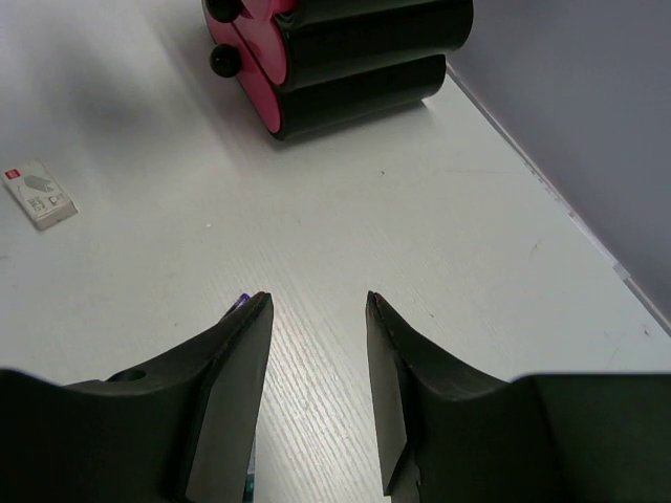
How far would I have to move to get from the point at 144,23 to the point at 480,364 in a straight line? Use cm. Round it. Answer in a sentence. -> The segment joining the point at 144,23 and the point at 480,364 has a length of 49 cm.
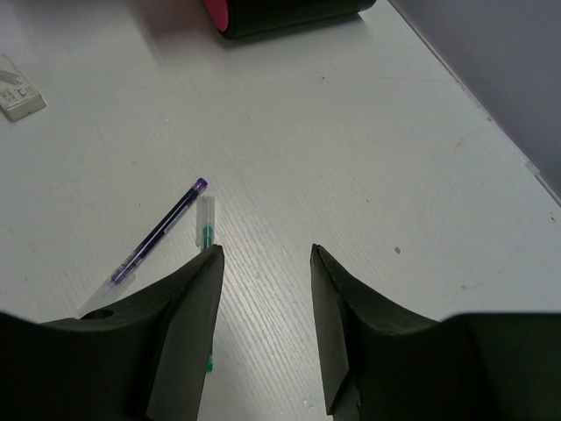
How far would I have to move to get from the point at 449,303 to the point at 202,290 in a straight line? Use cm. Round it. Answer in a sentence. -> The segment joining the point at 449,303 and the point at 202,290 has a length of 28 cm.
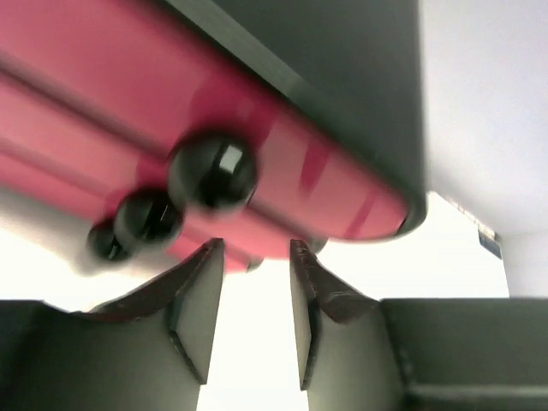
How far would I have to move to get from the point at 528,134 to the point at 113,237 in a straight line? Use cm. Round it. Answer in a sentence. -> The segment joining the point at 528,134 and the point at 113,237 has a length of 55 cm.
